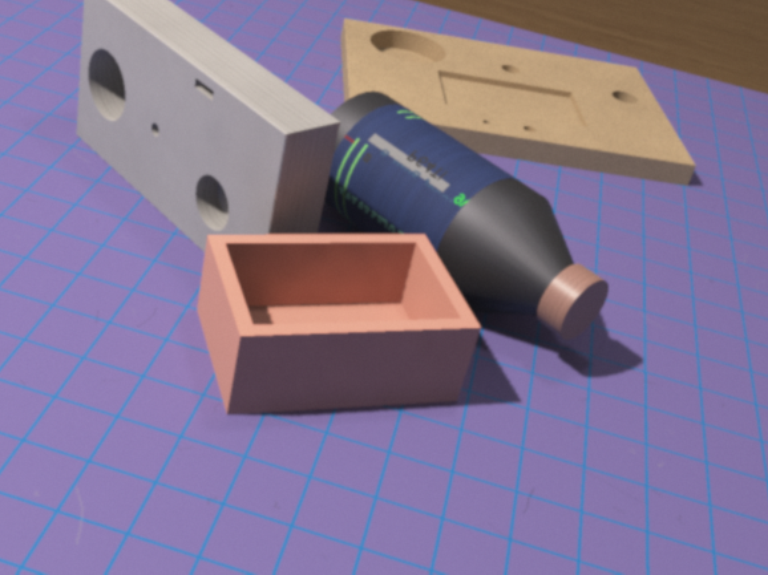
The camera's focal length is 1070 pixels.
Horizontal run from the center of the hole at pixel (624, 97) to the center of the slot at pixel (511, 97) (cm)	8.7
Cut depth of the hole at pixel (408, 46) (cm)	1.3
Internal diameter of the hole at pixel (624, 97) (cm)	1.7
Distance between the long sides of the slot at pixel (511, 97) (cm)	4.8
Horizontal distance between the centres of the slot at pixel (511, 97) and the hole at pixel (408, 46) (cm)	8.2
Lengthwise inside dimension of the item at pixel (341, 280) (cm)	8.3
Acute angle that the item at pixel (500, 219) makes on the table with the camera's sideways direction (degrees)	47
